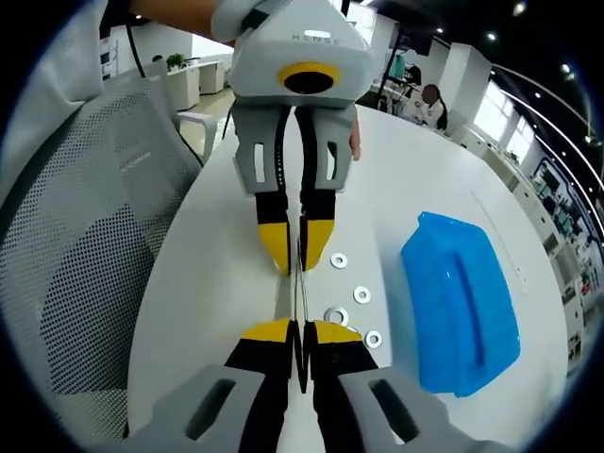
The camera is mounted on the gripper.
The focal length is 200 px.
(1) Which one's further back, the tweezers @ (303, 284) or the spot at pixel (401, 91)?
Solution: the spot at pixel (401, 91)
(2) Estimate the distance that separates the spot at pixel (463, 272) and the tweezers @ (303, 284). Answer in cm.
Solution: approximately 20.9 cm
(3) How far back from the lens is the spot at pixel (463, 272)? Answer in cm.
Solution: approximately 19.2 cm
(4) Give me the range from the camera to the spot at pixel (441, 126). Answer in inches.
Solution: approximately 62.9 in
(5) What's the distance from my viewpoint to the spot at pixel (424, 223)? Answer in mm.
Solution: approximately 159 mm
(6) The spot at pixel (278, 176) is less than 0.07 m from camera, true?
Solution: no
